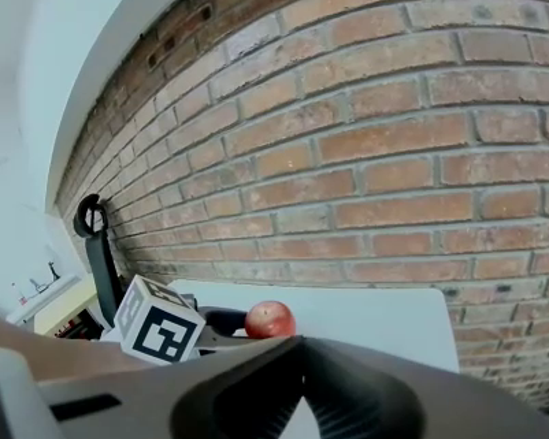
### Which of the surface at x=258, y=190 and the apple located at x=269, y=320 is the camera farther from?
the surface at x=258, y=190

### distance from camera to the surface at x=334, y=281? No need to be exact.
40 cm

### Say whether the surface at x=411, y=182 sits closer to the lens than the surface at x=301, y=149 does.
yes

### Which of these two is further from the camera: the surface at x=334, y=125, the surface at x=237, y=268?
the surface at x=237, y=268

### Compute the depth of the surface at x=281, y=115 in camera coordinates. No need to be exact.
34 cm

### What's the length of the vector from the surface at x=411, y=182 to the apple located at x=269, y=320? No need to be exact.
30 cm

